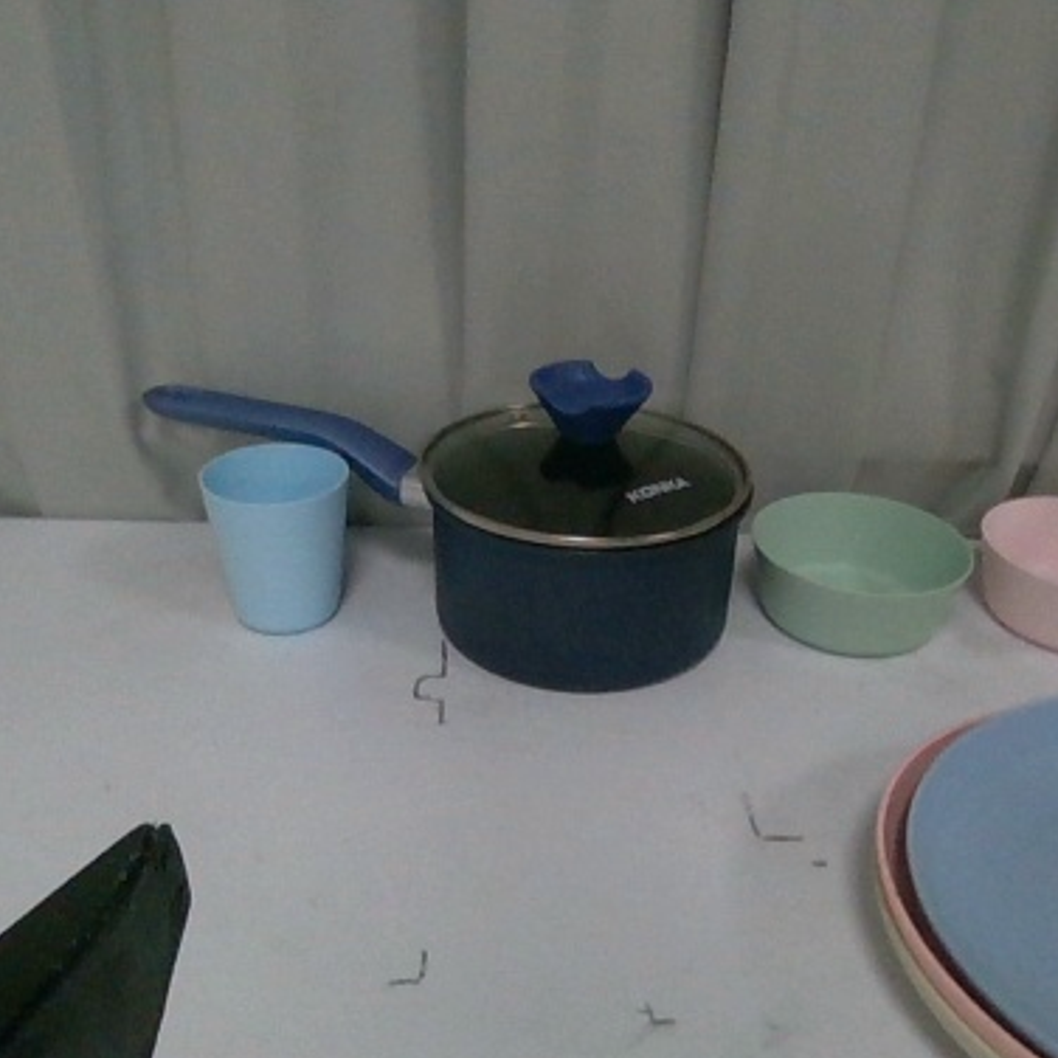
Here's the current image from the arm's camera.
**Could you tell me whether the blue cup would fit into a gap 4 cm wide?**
No.

